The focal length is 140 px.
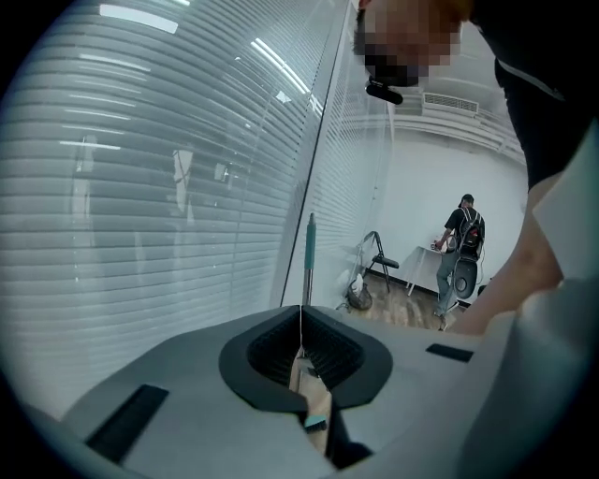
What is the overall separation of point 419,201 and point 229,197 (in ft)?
8.164

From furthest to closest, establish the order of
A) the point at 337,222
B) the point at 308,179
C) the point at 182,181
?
the point at 337,222 > the point at 308,179 > the point at 182,181

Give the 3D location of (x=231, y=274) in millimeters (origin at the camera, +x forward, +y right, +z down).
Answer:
(261, -135, 73)

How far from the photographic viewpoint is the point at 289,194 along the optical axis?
33.9 cm

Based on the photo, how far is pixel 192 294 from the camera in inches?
7.78

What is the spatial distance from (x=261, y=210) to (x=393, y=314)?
160.9cm

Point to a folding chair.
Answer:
[382,268]

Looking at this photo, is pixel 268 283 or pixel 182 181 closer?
pixel 182 181

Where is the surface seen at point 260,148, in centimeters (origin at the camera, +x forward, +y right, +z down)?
(23.6, -7.3, -17.0)

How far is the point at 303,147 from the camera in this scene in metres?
0.325

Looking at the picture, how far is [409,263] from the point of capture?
1.837 meters

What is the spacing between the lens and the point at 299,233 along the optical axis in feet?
1.333

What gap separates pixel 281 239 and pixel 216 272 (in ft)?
0.574

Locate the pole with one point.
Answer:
[310,252]

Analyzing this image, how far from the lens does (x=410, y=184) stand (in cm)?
176.4

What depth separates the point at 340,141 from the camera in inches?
18.32

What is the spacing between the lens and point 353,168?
0.636 m

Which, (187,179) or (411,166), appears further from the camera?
(411,166)

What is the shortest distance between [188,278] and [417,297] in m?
2.455
